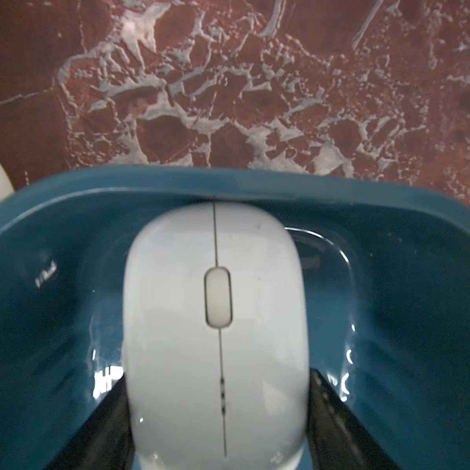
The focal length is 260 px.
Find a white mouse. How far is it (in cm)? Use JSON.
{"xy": [214, 346], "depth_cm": 7.7}
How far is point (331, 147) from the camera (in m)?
0.131
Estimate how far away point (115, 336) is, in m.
0.126
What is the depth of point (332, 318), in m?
0.136
